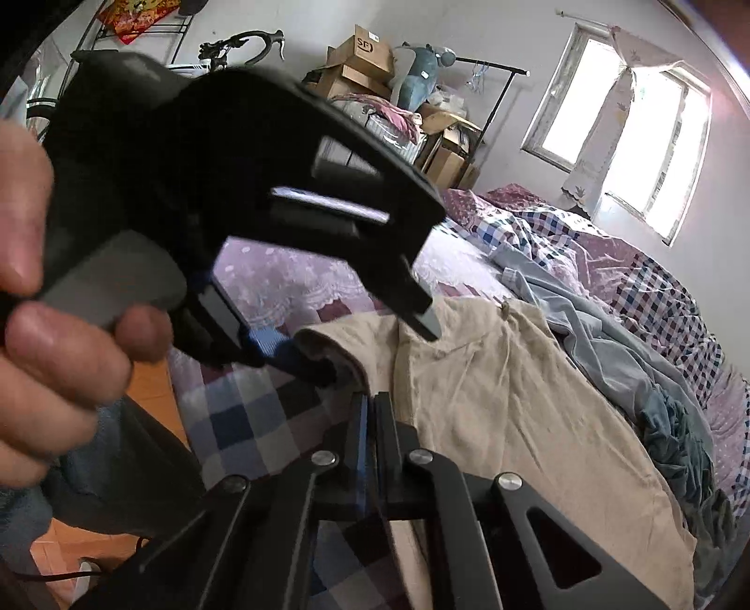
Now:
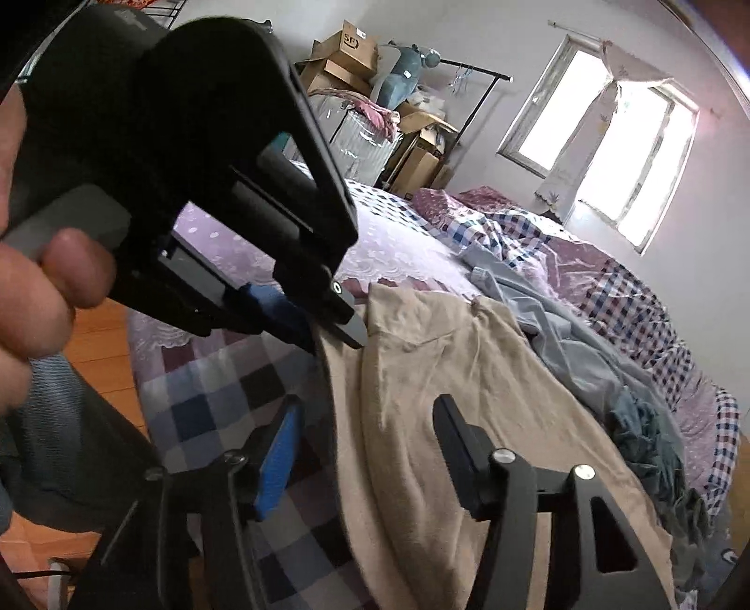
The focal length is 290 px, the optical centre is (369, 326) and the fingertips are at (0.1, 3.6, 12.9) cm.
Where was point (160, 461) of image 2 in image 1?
[199, 468]
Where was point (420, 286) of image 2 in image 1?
[450, 292]
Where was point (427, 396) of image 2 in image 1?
[457, 402]
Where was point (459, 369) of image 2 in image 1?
[489, 374]
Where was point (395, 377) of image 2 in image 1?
[425, 384]
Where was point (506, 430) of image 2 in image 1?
[534, 433]
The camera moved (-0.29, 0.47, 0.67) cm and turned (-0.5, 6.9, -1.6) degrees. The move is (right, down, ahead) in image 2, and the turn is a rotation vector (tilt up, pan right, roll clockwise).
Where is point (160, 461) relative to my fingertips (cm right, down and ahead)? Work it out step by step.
Same point in image 1: (199, 468)
Lens distortion: too large to triangulate
Depth: about 11.7 cm
Right of the camera: about -11.8 cm
Down from the camera: about 7.6 cm
Offset = (right, down, depth) - fingertips = (-11.8, 7.6, 11.7) - (0.1, 3.6, 12.9) = (-11.9, 4.0, -1.2) cm
Between the fingers? no
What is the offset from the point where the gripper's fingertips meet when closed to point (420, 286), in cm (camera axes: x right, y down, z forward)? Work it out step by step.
Same point in image 1: (450, 292)
Lens distortion: small
Corrected for the turn = (450, 292) rotated by (0.5, -6.9, 1.6) degrees = (414, 292)
Disparity in x = 414 - 420 = -6 px, too small to triangulate
Depth: about 29.8 cm
Right of the camera = (x - centre x) * depth / focal length = (420 - 369) * 29.8 / 290 = 5.2 cm
Down from the camera = (y - centre y) * depth / focal length = (286 - 326) * 29.8 / 290 = -4.1 cm
Offset = (right, down, depth) - fingertips = (5.2, -4.1, 29.8) - (0.1, 3.6, 12.9) = (5.1, -7.7, 16.9) cm
Between the fingers? no
